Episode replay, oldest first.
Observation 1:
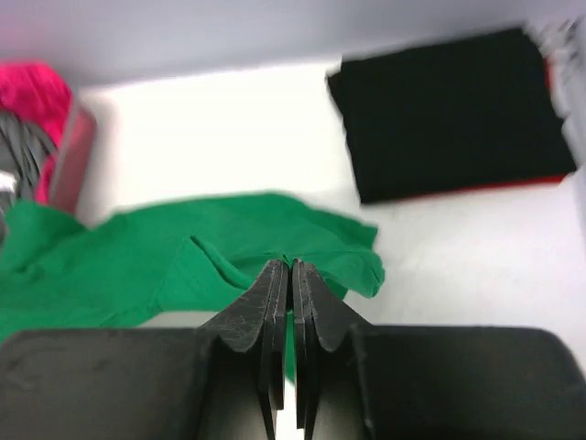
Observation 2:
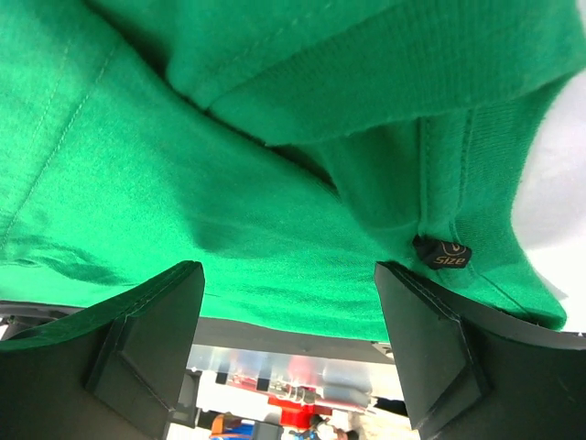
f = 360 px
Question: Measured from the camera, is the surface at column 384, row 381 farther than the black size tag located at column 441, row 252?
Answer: yes

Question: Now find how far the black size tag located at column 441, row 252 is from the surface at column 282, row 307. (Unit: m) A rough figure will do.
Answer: 0.11 m

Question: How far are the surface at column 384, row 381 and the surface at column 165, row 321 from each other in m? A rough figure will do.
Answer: 0.44 m

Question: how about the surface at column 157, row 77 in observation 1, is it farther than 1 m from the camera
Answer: no

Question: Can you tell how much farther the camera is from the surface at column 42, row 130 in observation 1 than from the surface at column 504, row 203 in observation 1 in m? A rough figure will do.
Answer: 0.12 m

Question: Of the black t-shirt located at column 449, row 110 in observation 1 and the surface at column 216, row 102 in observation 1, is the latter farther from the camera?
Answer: yes

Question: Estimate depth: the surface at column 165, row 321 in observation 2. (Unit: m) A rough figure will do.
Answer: 0.10 m

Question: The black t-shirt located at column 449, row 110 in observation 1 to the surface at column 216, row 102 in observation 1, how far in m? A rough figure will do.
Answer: 0.36 m

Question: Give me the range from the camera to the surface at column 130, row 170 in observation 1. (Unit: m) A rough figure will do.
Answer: 0.59 m

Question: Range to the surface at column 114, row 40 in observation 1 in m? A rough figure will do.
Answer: 0.55 m

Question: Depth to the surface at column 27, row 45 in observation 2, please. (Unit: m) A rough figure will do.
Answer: 0.08 m

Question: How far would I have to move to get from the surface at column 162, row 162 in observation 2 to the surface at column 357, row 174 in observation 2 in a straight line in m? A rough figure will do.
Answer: 0.06 m

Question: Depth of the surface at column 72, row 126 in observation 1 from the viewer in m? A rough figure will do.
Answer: 0.54 m

